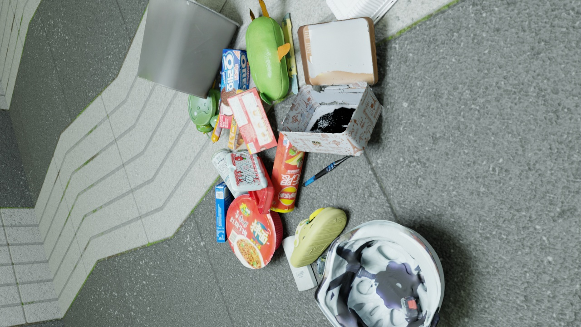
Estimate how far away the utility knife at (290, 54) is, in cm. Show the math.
Opposite edges: (286, 14), (294, 94)
Actual size across the line of sight ≈ 19.1 cm
Apparent size = √((294 − 286)² + (94 − 14)²) = 80 px
Focal length ≈ 420 px
Depth = focal length × actual size / apparent size = 420 × 19.1 / 80 = 100.3 cm
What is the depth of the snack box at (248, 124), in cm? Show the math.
Opposite edges: (241, 92), (262, 150)
Actual size across the line of sight ≈ 15.9 cm
Apparent size = √((262 − 241)² + (150 − 92)²) = 62 px
Depth = focal length × actual size / apparent size = 420 × 15.9 / 62 = 107.7 cm
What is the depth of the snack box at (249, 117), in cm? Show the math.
Opposite edges: (241, 92), (263, 150)
Actual size across the line of sight ≈ 15.2 cm
Apparent size = √((263 − 241)² + (150 − 92)²) = 62 px
Depth = focal length × actual size / apparent size = 420 × 15.2 / 62 = 103.0 cm
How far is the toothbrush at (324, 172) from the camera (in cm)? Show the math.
Opposite edges: (302, 186), (348, 155)
Actual size across the line of sight ≈ 12.5 cm
Apparent size = √((348 − 302)² + (186 − 155)²) = 55 px
Depth = focal length × actual size / apparent size = 420 × 12.5 / 55 = 95.5 cm
